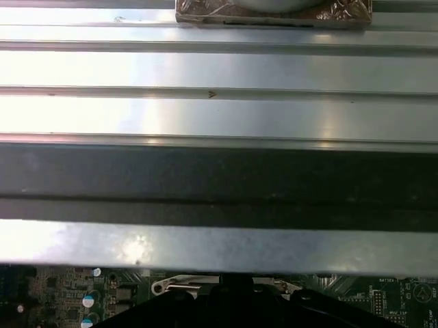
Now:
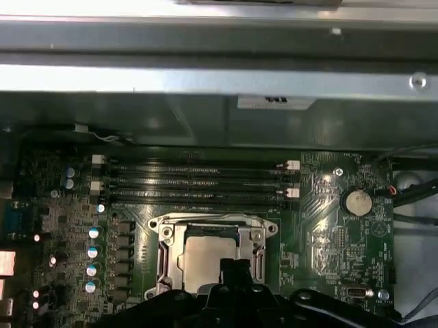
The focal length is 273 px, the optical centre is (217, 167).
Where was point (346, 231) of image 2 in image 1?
[384, 295]
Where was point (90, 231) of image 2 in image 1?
[84, 299]
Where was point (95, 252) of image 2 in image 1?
[90, 324]
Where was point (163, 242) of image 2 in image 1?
hidden
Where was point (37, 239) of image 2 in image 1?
[21, 310]
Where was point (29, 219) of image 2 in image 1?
[12, 282]
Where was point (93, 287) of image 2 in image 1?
out of view
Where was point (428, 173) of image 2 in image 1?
out of view
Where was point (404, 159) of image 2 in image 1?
out of view
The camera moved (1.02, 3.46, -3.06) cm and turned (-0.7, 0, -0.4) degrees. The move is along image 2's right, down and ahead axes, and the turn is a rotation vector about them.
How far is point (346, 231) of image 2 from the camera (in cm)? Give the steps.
In image 1: (384, 295)
Lens distortion: small
Corrected for the turn = (384, 295) rotated by (0.7, 0, 0.4) degrees = (382, 292)
Parallax in y = 292 − 231 = 61 px
Pixels from centre = 292 − 167 = 125 px
Depth = (focal length × move down − pixels from centre × move ahead) ÷ parallax = (273 × 3.46 − 125 × (-3.06)) ÷ 61 = (944.58 − (-382.5)) ÷ 61 = 1327.08 ÷ 61 = 21.8 cm
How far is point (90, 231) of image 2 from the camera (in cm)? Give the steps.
In image 1: (84, 299)
Lens distortion: small
Corrected for the turn = (84, 299) rotated by (0.7, 0, 0.4) degrees = (84, 294)
Parallax in y = 294 − 231 = 63 px
Pixels from centre = 294 − 167 = 127 px
Depth = (focal length × move down − pixels from centre × move ahead) ÷ parallax = (273 × 3.46 − 127 × (-3.06)) ÷ 63 = (944.58 − (-388.62)) ÷ 63 = 1333.2 ÷ 63 = 21.2 cm
